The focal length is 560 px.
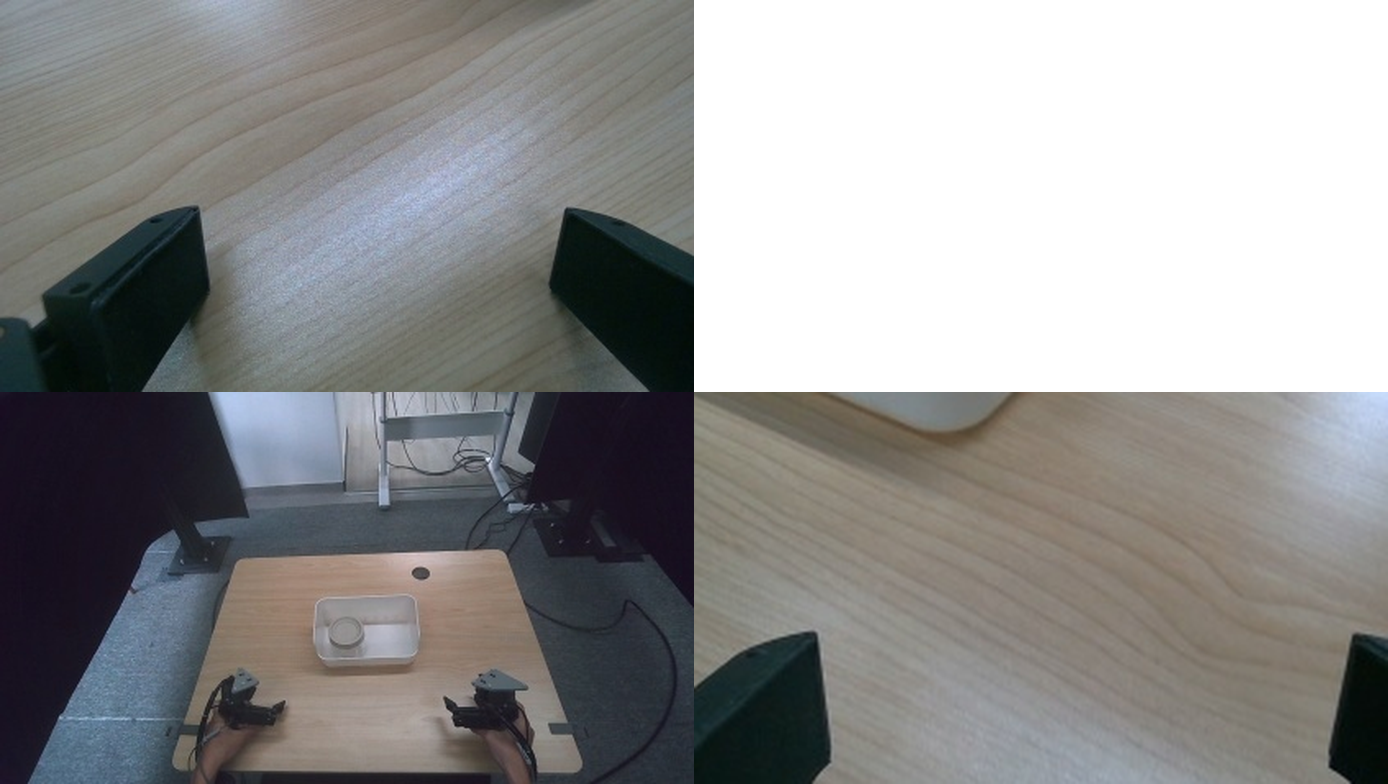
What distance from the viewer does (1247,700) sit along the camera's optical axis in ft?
0.486

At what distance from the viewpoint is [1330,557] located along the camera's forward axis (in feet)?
0.594

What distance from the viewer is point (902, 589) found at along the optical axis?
0.547 feet

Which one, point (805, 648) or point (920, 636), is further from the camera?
point (920, 636)

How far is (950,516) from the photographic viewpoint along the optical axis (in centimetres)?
18.6

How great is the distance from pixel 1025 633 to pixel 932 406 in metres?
0.087

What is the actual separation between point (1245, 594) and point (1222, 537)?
2.3cm

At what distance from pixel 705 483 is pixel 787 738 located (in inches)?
5.88

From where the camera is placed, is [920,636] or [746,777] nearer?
[746,777]

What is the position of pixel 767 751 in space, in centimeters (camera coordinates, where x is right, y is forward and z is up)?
(-3.7, 7.3, -2.2)

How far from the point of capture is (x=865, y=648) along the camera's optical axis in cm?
15.4

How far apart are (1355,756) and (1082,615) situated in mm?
86

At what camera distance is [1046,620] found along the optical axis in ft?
0.531

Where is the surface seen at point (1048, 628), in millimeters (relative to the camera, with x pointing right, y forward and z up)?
(2, 160, -12)

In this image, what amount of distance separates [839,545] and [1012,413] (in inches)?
3.44

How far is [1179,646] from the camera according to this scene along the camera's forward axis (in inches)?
6.23

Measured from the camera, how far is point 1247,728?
0.143 meters

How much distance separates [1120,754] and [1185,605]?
0.052 m

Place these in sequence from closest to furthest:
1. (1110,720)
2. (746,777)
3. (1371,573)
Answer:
(746,777) < (1110,720) < (1371,573)

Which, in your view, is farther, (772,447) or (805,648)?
(772,447)

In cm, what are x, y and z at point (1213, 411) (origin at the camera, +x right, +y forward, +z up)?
(6.8, 22.7, 6.9)

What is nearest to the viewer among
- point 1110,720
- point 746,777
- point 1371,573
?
point 746,777

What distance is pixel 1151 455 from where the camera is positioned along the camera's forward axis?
209 millimetres
